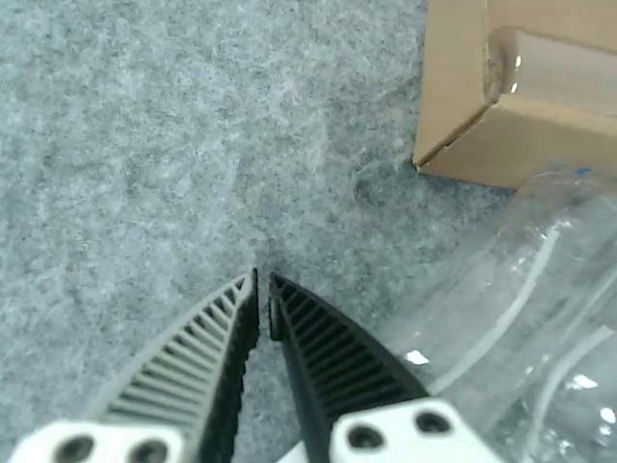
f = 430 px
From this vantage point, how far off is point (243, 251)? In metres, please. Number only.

0.170

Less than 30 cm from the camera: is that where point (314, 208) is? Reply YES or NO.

YES

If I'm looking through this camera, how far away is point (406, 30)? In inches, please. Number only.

7.9

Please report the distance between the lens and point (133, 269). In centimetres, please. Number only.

16.4

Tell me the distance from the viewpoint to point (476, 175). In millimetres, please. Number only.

181

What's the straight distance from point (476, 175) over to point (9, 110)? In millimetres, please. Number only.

191

